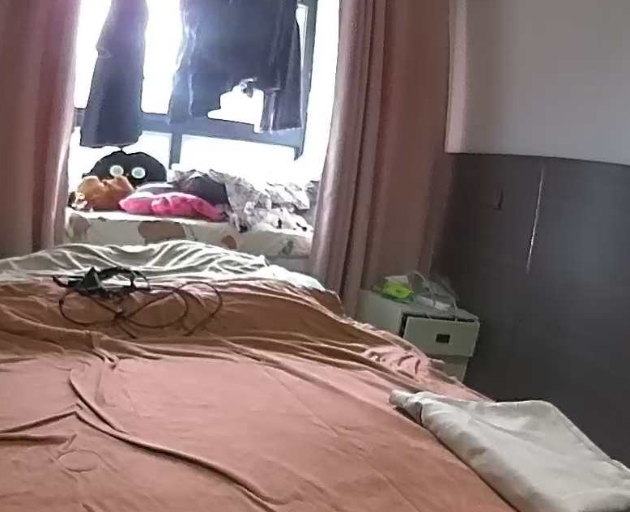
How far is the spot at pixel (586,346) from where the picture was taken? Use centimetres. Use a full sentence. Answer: The depth at the spot at pixel (586,346) is 162.8 cm.
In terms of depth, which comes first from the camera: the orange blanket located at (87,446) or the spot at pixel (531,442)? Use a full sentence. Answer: Of the orange blanket located at (87,446) and the spot at pixel (531,442), the lower depth value goes to the orange blanket located at (87,446).
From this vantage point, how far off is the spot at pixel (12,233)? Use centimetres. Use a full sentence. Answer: From where the picture was taken, the spot at pixel (12,233) is about 169.1 cm away.
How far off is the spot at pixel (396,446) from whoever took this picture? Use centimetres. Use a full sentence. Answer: Looking through the camera, the spot at pixel (396,446) is about 73.3 cm away.
